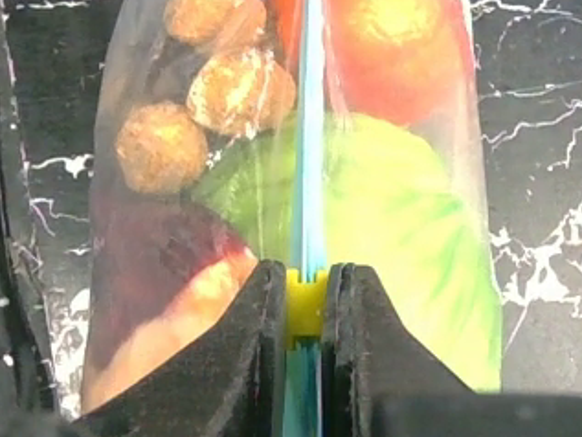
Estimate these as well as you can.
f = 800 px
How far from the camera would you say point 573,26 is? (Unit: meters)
Approximately 0.42 meters.
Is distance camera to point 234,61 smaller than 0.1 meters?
nope
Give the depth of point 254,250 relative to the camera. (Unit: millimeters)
About 158 millimeters from the camera.
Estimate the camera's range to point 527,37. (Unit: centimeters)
Point 527,37 sits about 41 centimeters away.
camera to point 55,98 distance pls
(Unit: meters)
Roughly 0.39 meters from the viewpoint.
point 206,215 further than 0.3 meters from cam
nope
